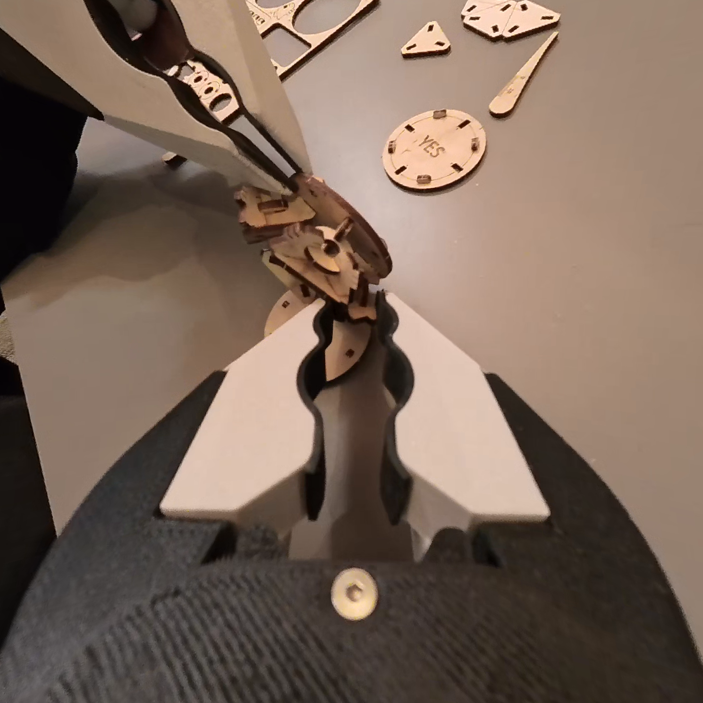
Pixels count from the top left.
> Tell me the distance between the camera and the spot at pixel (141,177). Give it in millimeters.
260 mm
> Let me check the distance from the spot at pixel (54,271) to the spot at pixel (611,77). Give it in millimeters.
344 mm
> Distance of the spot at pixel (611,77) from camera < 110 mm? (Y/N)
N
